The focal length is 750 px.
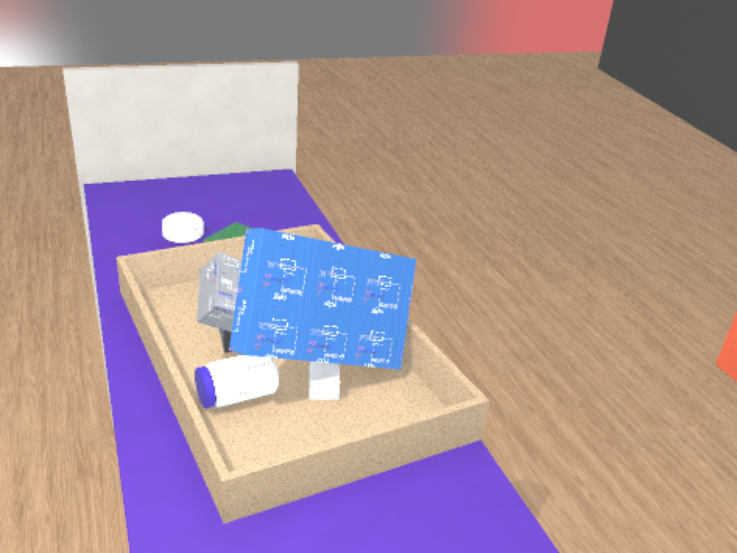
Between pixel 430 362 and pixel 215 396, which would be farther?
pixel 430 362

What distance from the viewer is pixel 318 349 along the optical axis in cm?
112.4

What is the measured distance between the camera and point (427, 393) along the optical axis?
1.203 meters

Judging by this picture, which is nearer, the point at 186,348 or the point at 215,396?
the point at 215,396

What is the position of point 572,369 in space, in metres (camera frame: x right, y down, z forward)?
(0.704, 0.323, 2.603)

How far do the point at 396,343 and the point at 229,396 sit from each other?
0.279 metres

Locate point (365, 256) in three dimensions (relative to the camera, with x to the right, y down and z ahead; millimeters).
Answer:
(-5, -31, 1166)

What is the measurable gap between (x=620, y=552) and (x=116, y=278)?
142.5cm

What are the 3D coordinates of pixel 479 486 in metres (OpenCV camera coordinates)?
(0.153, 0.292, 1.039)

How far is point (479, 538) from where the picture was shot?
0.961 metres

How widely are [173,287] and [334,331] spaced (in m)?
0.428

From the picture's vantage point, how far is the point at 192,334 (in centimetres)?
129.4

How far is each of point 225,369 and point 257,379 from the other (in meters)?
0.051

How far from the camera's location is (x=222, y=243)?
1.436 metres

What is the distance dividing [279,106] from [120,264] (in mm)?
698

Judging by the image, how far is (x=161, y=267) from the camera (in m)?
1.398

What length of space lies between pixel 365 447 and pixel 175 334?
0.454 metres

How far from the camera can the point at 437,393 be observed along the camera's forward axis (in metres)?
1.193

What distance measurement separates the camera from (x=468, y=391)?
110.9 cm

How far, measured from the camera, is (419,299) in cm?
292.6
